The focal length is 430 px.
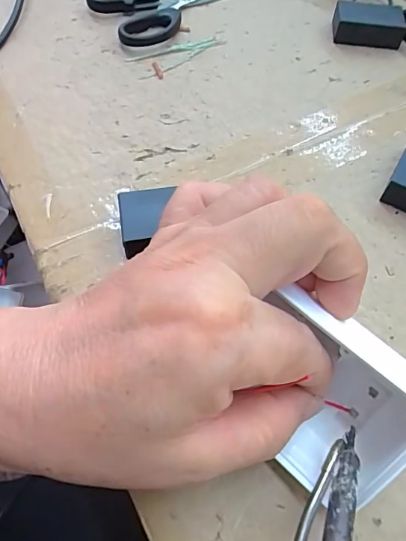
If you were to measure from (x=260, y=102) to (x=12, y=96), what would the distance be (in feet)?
0.512

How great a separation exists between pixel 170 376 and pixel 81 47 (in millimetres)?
272

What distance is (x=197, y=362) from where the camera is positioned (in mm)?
112

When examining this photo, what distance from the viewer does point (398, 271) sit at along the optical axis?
0.215 m

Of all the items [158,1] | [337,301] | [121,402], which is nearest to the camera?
[121,402]

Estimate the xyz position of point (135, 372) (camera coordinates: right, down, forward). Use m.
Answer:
(-0.017, 0.026, 0.114)

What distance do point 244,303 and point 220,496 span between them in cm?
8.9

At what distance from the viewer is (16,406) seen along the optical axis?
0.126m

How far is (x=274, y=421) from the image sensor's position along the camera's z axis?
143 mm

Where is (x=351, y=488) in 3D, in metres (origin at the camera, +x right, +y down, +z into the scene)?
(0.045, 0.066, 0.133)

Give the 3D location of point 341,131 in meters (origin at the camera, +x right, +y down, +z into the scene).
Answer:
(0.086, -0.086, 0.261)

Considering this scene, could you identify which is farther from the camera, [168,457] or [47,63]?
[47,63]

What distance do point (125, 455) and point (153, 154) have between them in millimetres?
176

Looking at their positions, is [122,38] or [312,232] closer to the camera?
[312,232]

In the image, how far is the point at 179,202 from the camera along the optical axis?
16.2 cm

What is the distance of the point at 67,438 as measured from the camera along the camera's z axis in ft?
0.397

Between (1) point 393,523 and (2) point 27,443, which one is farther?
(1) point 393,523

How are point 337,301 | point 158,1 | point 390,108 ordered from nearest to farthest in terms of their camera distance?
point 337,301 < point 390,108 < point 158,1

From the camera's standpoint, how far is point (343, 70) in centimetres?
29.6

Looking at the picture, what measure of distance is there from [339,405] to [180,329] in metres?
0.088

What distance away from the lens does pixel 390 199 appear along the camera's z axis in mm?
232

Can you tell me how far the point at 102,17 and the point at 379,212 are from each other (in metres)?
0.245

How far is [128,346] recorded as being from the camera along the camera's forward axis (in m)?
0.118
